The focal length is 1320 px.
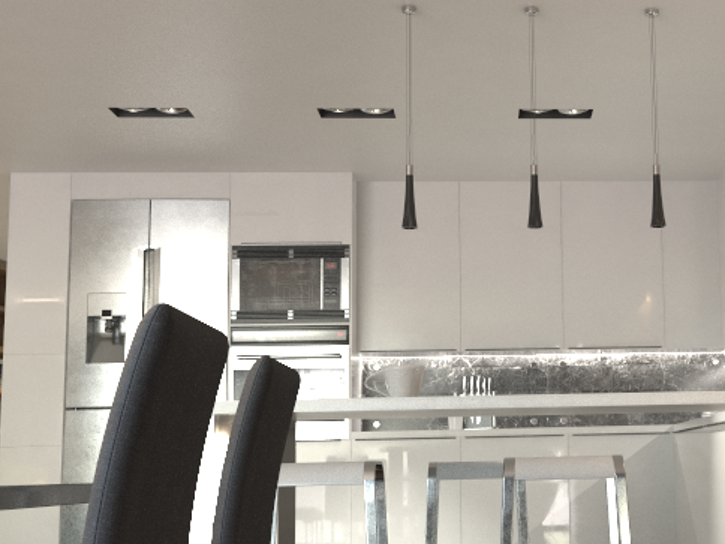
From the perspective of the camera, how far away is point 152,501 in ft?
5.32

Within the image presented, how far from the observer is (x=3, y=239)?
401 inches

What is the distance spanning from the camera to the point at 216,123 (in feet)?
22.4

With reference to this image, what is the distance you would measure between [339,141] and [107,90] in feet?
4.31

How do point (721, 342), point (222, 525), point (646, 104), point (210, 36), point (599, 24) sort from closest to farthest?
point (222, 525) < point (599, 24) < point (210, 36) < point (646, 104) < point (721, 342)

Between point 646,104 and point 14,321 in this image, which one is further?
point 14,321

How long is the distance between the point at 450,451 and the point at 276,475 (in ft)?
16.8

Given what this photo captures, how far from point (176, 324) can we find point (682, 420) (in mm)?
6839

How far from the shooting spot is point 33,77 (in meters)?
6.11

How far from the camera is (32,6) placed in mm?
5207

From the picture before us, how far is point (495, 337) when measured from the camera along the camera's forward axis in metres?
7.87

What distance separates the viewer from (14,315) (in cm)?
788

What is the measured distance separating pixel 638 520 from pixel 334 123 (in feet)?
9.23

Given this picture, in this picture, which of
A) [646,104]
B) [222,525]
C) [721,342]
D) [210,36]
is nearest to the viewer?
[222,525]

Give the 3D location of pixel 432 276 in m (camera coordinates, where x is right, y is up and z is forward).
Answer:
(0.42, -0.03, 7.95)

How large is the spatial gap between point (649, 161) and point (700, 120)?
91cm

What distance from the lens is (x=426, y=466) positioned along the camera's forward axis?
7.54m

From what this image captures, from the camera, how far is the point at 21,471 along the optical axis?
775 cm

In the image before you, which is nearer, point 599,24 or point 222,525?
point 222,525

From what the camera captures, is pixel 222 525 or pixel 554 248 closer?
pixel 222 525

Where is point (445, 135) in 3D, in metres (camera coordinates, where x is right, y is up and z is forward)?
(0.43, 0.71, 6.94)

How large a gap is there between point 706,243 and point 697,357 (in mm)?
748

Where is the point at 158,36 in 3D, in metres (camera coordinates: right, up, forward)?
(-0.79, 0.93, 5.50)
